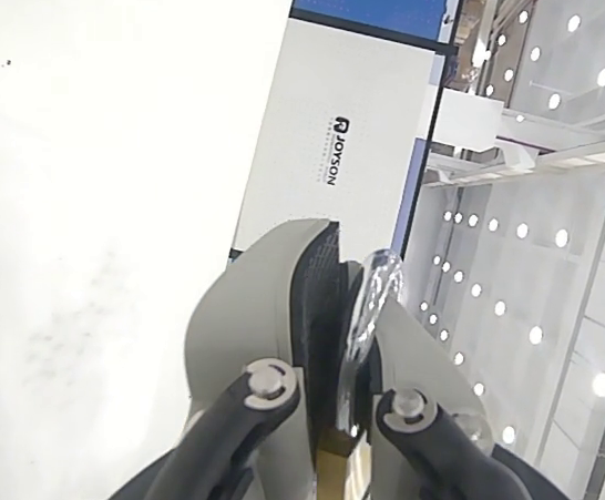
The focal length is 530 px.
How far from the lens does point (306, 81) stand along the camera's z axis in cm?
299.9

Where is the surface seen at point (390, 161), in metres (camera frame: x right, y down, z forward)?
(0.503, -0.503, 3.005)

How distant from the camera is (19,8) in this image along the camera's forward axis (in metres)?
0.189

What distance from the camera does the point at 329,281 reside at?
0.123 metres

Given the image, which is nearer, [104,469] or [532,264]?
[104,469]

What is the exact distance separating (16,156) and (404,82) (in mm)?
2955

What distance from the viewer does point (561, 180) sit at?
5.547m

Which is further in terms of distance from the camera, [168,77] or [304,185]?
[304,185]

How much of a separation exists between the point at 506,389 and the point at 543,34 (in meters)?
4.063

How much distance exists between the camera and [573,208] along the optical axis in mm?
5342

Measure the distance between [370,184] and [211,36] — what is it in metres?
2.699

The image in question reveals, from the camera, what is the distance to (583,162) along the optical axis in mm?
5089

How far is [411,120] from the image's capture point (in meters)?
2.966

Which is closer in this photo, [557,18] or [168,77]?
[168,77]

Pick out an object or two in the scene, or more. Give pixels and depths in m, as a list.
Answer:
- lock [365, 310]: 0.114 m

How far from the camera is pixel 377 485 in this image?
0.093m

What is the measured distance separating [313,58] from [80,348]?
9.552ft

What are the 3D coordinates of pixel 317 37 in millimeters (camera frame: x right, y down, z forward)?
(85, -1174, 2963)
